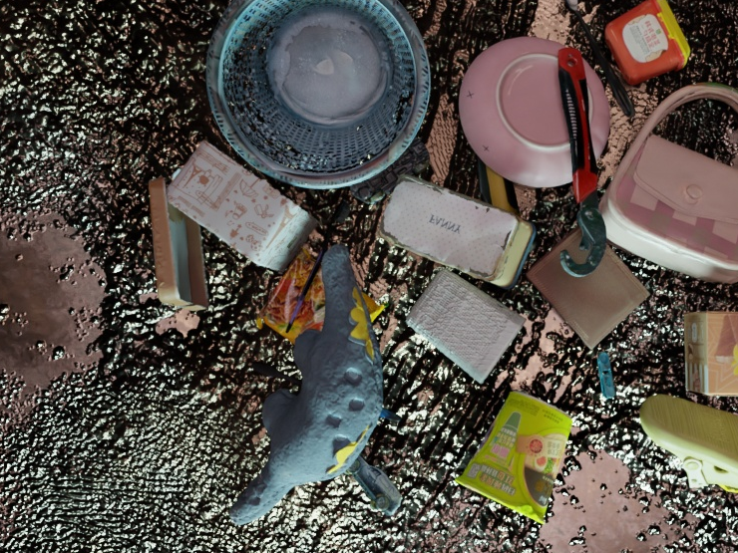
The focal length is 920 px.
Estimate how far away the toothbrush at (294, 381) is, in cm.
109.0
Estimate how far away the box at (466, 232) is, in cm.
105.4
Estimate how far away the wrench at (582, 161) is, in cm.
106.0
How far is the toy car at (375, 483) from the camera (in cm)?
106.6
